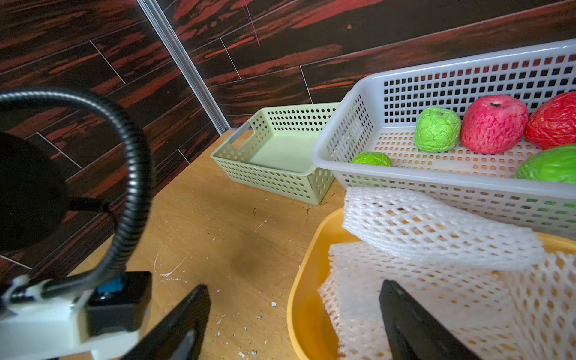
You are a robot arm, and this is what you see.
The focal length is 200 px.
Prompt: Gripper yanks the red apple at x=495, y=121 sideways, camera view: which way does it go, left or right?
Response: left

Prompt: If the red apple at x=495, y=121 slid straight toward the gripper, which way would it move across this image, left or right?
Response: left

